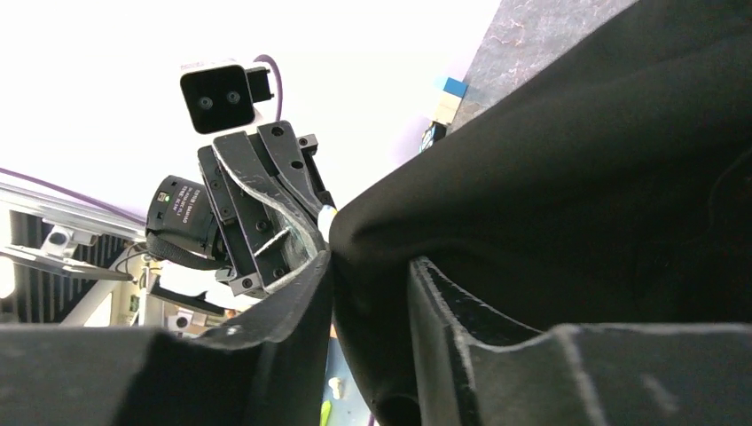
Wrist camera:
For the fingers to line up with the garment at (557, 208), the hand should shift 66 mm to the right.
The along-axis distance from the fingertips to the garment at (557, 208) works out to 5 mm.
